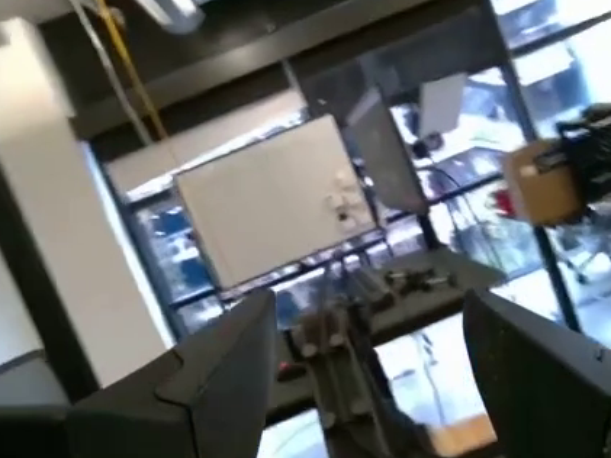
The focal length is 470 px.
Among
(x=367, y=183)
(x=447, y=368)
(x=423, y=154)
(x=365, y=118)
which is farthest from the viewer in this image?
(x=367, y=183)

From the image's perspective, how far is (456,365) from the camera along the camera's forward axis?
274.6 cm

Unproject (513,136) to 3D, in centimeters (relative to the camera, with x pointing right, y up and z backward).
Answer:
(153.0, 67.9, -336.9)

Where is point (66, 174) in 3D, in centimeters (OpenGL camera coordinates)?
(-170.8, 39.0, -345.1)

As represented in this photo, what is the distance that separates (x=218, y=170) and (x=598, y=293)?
260.7 centimetres

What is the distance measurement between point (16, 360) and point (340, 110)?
2.507 metres

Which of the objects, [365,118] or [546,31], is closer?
[365,118]

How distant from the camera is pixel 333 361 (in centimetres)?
39.9

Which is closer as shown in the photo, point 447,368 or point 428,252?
point 428,252

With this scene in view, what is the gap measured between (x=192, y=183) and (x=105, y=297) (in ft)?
3.597

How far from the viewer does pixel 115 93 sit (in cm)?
352.6

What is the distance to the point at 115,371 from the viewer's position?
3.497 metres

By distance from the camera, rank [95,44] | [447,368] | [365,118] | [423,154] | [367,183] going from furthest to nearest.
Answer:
[95,44] > [367,183] > [447,368] > [423,154] > [365,118]

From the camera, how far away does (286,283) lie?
3326 millimetres

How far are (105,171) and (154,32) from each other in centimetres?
109.7

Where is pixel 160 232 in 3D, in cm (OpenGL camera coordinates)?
(-111.5, -2.7, -370.2)

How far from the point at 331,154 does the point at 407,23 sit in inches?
44.29

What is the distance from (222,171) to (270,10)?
1241mm

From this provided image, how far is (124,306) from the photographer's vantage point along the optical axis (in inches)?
138.18

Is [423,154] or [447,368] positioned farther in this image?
[447,368]

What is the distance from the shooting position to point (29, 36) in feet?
11.237

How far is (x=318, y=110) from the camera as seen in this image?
3472mm

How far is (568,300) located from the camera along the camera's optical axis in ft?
8.398
